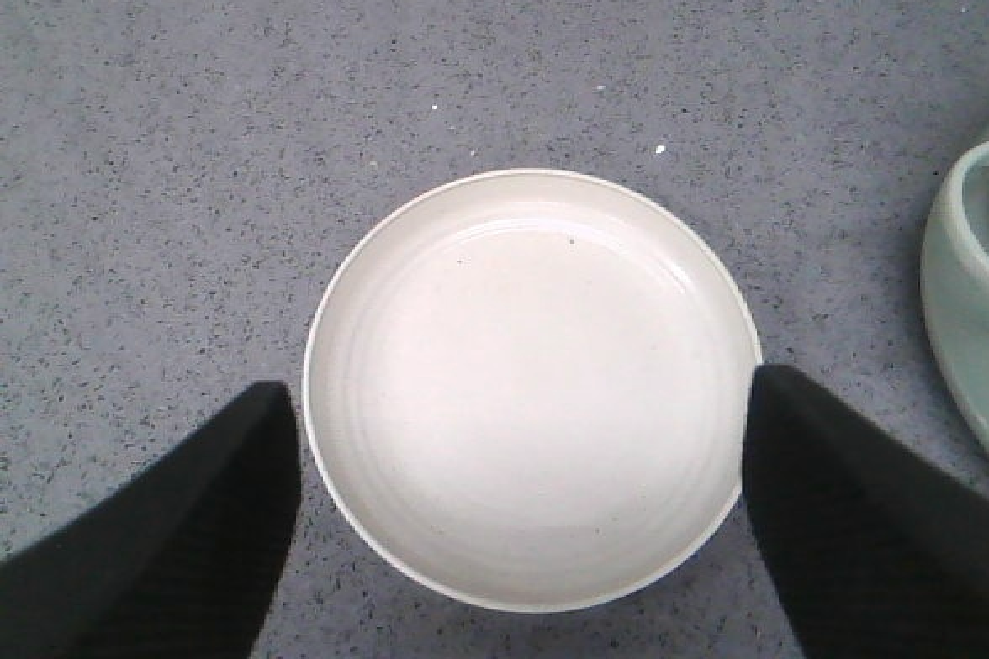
The gripper tips — how far from the white plate? (Unit: centimetres) Answer: 26
